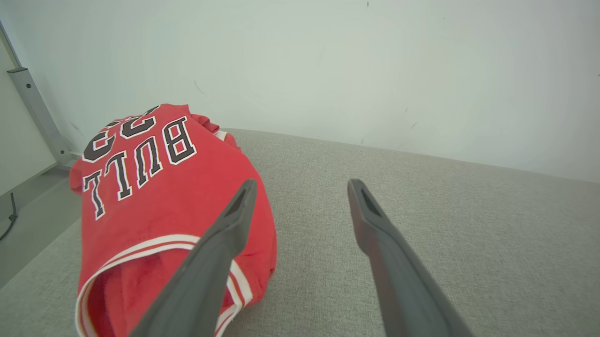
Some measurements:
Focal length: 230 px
So how far away from us is the garment located at [159, 206] in this picture? In centimeters, please.
18.0 cm
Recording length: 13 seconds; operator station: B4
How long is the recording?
The recording is 13 seconds long.
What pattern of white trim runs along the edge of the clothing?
Stripes
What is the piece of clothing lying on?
A grey, speckled surface
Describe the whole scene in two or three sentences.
A red jersey with dark lettering outlined in white lies on the left side of a grey, speckled surface. A plain pale wall or panel stands behind it, and two dark gripper fingers reach in from the bottom of the view. The right side of the surface is empty.
